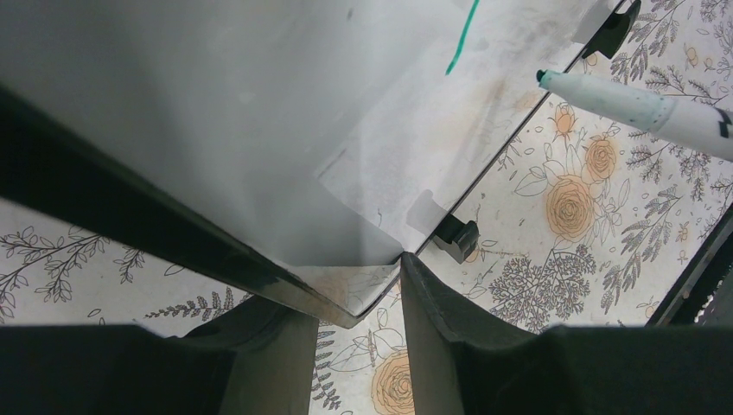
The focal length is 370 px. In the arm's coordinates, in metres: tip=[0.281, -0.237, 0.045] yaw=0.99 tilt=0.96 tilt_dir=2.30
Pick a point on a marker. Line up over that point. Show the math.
Marker: pixel (683, 121)
Spot straight below the gripper: (362, 258)
Offset right in the image ≈ 0.052 m
Offset up in the image ≈ 0.038 m
Image right, in the arm's axes = (cos(yaw), sin(yaw)) = (cos(0.99), sin(0.99)) = (0.549, 0.836)
Image up, in the arm's axes = (-sin(yaw), cos(yaw)) = (-0.836, 0.549)
Move = offset right × image right + offset up × image up = 0.052 × (0.549, 0.836) + 0.038 × (-0.836, 0.549) = (-0.003, 0.064) m
Goal = tip + move = (0.281, -0.237) + (-0.003, 0.064) = (0.278, -0.173) m
Distance to move = √((-0.003)² + 0.064²) = 0.064 m
Lined up before the move (within 0.02 m)? 0.064 ≥ 0.02, so no
